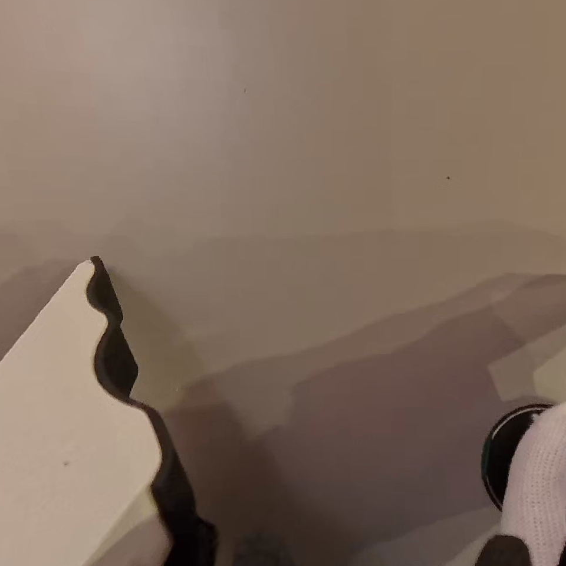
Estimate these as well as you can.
Give the depth of the spot at pixel column 256, row 173 relative to the camera. Answer in inches. Answer: Estimated at 6 in.
Give the depth of the spot at pixel column 434, row 454 relative to the camera. Answer in inches. Answer: Estimated at 5 in.
Give the depth of the spot at pixel column 398, row 284 relative to the camera. Answer in inches. Answer: Estimated at 6 in.
Give the depth of the spot at pixel column 107, row 294 relative to the camera. Answer in inches. Answer: Estimated at 5 in.
Give the depth of the spot at pixel column 366, row 548 relative to the camera. Answer in inches. Answer: Estimated at 5 in.
Give the depth of the spot at pixel column 9, row 462 relative to the camera. Answer in inches. Answer: Estimated at 3 in.
does the spot at pixel column 12, row 340 exceed 3 in in distance from the camera
Yes or no? Answer: yes
